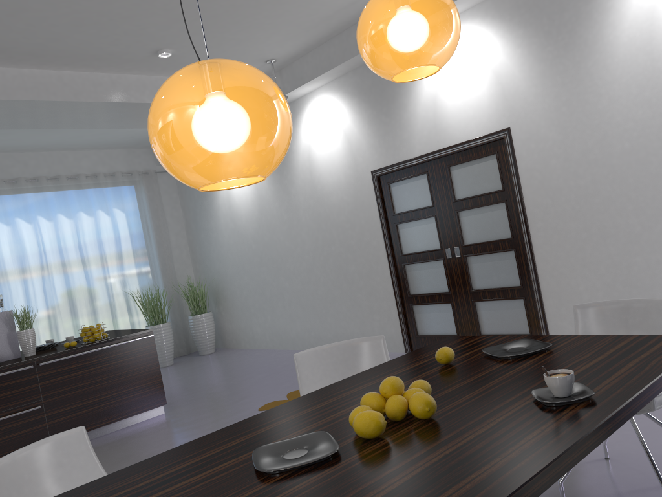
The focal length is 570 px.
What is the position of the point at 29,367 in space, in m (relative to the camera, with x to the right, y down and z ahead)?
(-2.57, 1.02, 4.89)

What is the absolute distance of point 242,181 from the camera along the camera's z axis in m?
1.56

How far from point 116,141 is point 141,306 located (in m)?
2.59

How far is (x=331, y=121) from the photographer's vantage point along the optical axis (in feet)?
22.2

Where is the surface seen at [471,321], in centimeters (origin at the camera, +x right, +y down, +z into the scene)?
(140, 73, 571)

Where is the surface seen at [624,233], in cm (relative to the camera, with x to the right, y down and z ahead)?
(229, -12, 448)

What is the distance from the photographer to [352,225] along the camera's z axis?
676 centimetres

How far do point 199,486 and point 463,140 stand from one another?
4.58 metres

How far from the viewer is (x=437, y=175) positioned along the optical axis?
18.9 ft

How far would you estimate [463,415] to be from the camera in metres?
1.64

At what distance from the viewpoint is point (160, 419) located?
18.0 ft

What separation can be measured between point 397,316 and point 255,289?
110 inches

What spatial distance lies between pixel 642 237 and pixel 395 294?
8.77 ft

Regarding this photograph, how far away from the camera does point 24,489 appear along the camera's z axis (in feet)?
6.75

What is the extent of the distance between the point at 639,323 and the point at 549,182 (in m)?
2.38

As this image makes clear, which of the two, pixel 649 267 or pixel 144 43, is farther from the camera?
pixel 144 43

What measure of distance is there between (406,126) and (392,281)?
169cm

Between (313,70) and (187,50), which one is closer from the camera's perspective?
(187,50)

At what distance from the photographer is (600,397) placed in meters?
1.57

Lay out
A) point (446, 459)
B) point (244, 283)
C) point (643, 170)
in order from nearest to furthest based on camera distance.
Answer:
1. point (446, 459)
2. point (643, 170)
3. point (244, 283)

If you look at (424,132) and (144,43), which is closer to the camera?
(144,43)

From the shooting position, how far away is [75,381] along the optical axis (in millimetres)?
5164

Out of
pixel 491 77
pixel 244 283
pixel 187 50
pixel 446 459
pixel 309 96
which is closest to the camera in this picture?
pixel 446 459
